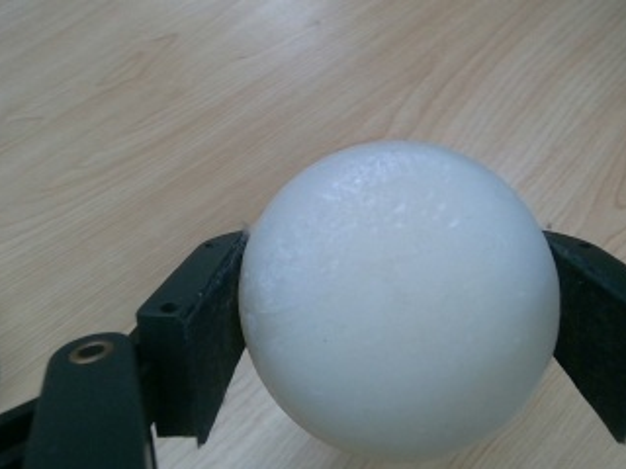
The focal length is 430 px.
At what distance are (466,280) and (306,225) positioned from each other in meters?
0.030

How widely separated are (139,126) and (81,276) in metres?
0.095

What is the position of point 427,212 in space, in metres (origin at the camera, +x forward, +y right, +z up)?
(0.075, 0.021, 0.004)

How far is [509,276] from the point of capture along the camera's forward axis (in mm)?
73

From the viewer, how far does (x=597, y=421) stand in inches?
6.46

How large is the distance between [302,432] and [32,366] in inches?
5.12

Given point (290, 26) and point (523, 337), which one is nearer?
point (523, 337)

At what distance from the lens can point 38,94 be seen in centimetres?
28.1

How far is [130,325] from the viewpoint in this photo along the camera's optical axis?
20.8 centimetres

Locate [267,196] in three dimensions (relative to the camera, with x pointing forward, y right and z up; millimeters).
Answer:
(229, -24, 20)

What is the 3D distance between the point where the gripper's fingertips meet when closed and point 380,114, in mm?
153

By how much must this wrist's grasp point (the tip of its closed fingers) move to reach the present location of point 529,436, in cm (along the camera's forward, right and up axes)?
(5.3, 6.9, -7.5)

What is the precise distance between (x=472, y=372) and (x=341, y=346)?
0.023 metres

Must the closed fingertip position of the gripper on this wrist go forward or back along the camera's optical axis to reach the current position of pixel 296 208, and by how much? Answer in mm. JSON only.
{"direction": "back", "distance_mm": 31}

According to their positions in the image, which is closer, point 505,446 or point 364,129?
point 505,446

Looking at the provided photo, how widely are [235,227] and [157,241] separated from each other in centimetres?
4.1

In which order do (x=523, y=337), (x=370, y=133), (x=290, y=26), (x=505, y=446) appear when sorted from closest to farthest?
(x=523, y=337)
(x=505, y=446)
(x=370, y=133)
(x=290, y=26)

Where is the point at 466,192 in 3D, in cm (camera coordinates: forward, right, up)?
(7.8, 2.9, 0.8)

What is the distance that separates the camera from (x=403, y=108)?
9.56 inches

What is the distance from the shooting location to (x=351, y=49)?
267mm

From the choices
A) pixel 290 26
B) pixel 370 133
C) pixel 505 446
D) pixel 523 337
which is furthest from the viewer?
pixel 290 26

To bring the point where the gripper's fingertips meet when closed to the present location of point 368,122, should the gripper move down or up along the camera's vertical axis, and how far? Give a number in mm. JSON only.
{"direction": "up", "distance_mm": 72}

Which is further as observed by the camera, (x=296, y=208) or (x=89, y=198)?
(x=89, y=198)

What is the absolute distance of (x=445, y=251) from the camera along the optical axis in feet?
0.240

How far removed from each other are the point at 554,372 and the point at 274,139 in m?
0.183

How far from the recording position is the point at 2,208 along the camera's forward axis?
0.809 ft

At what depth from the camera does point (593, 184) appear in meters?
0.208
